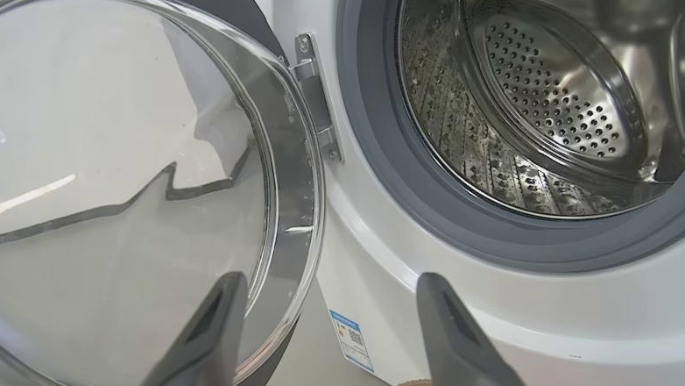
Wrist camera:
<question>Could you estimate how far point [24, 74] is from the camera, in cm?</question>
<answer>Around 22.9 centimetres.</answer>
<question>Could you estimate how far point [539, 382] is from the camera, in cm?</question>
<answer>Around 39.2 centimetres.</answer>
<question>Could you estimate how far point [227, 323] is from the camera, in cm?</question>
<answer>Around 8.2 centimetres.</answer>
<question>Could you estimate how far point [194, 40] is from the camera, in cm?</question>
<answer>Around 31.3 centimetres.</answer>
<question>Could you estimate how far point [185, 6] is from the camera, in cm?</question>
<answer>Around 30.6 centimetres.</answer>
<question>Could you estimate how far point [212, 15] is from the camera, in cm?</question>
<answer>Around 31.6 centimetres.</answer>
